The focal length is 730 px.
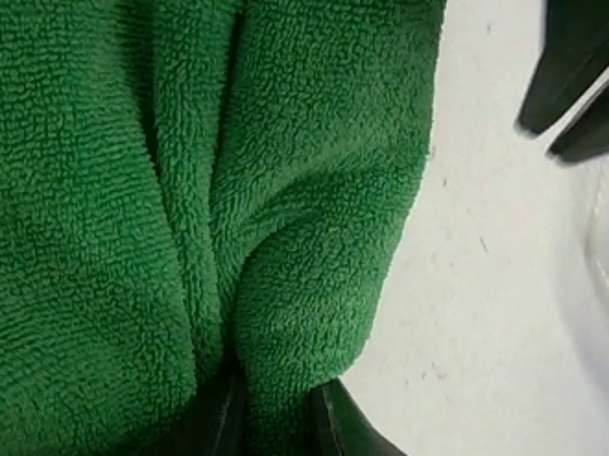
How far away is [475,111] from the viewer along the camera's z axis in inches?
10.98

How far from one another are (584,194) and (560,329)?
0.078 m

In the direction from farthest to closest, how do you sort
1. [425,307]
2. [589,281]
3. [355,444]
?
[589,281], [425,307], [355,444]

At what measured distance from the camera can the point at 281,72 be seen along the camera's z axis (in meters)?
0.126

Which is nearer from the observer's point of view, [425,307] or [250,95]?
[250,95]

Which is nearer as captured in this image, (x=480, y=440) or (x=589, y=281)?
(x=480, y=440)

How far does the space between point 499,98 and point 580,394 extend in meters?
0.243

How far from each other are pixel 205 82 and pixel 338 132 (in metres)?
0.025

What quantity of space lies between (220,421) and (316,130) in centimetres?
5.3

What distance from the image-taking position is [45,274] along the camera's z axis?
0.360 ft

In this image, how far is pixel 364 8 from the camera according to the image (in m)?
0.126

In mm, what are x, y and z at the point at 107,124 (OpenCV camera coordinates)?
(-32, -17, 120)

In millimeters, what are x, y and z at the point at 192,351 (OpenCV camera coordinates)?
(-21, 23, 132)

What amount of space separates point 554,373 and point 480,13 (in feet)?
0.708

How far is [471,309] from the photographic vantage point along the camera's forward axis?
0.292 meters

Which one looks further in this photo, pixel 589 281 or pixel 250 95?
pixel 589 281

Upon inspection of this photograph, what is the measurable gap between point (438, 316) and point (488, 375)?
6.7 centimetres

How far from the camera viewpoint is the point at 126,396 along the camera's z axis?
0.121 m

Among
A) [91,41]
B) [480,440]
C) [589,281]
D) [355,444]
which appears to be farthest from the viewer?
[589,281]

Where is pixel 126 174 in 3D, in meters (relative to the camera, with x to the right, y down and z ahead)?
(-0.030, -0.009, 0.121)

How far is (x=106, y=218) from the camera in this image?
0.383 ft

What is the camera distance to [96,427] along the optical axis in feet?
0.381

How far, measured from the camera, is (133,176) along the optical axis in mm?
123
